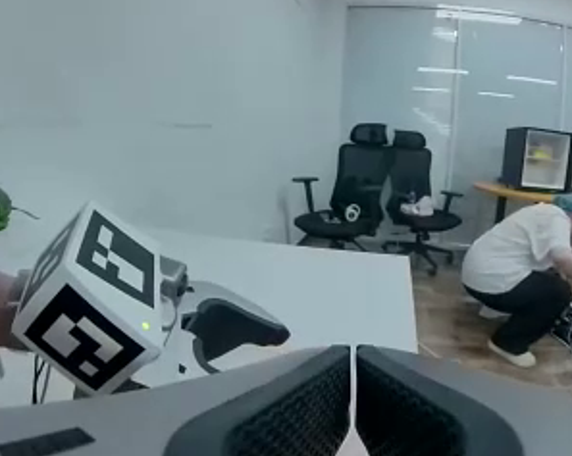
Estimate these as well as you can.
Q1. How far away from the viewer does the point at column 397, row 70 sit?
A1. Roughly 223.8 cm

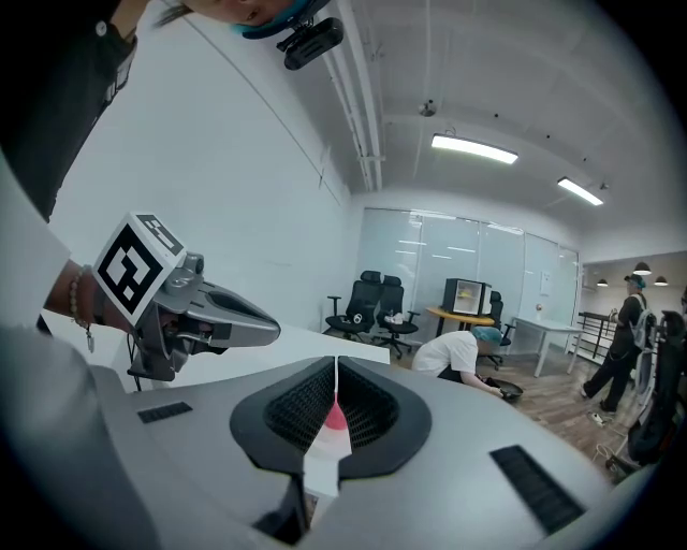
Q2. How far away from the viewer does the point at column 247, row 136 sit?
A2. Roughly 69.7 cm

